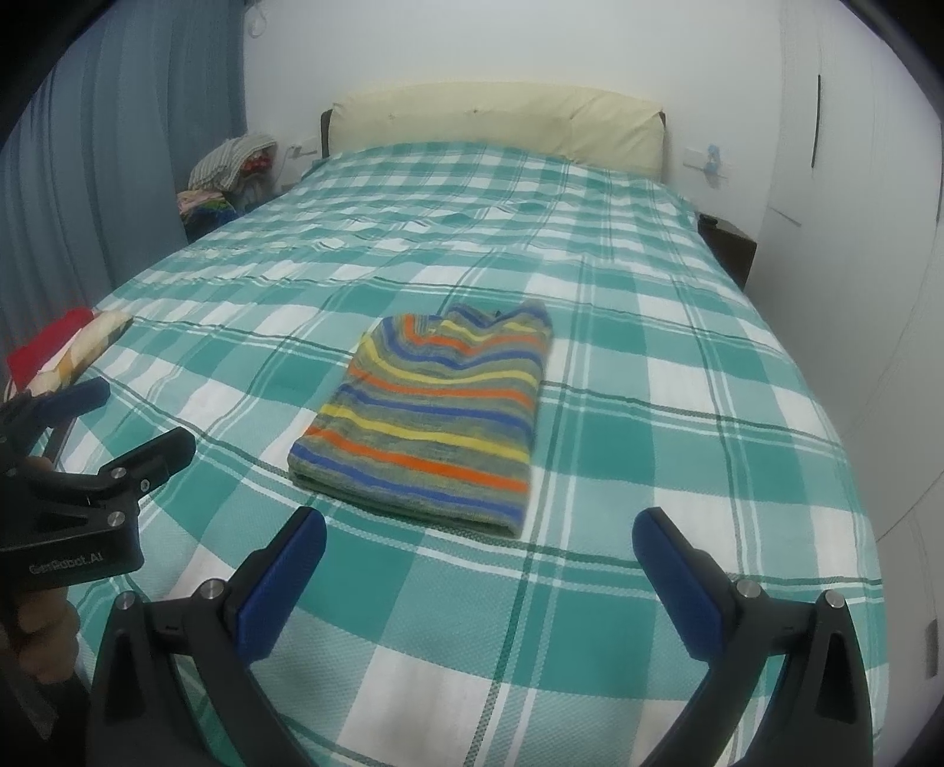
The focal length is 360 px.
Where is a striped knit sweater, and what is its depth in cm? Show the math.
Pixel: (428, 427)
Endpoints: (338, 388), (534, 419)
Apparent size = sqrt((534 - 338)^2 + (419 - 388)^2) = 198 px
Physical size ≈ 17.6 cm
Depth = focal length * physical size / apparent size = 360 * 17.6 / 198 = 32.0 cm
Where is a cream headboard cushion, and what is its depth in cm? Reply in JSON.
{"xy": [588, 126], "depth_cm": 113.3}
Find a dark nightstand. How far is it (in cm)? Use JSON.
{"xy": [729, 243], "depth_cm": 112.2}
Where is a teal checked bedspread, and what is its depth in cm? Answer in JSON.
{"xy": [430, 645], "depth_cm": 18.4}
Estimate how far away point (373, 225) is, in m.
0.846
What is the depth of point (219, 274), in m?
0.648
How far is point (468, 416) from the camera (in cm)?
29.6
